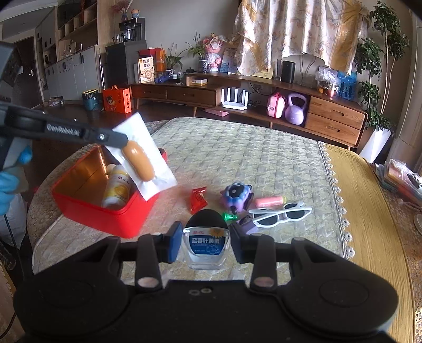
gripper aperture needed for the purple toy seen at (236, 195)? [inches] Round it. 2 in
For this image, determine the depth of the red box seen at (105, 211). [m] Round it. 0.25 m
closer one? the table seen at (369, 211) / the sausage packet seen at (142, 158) the sausage packet
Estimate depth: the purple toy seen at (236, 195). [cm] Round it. 31 cm
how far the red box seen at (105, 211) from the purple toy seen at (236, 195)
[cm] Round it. 20 cm
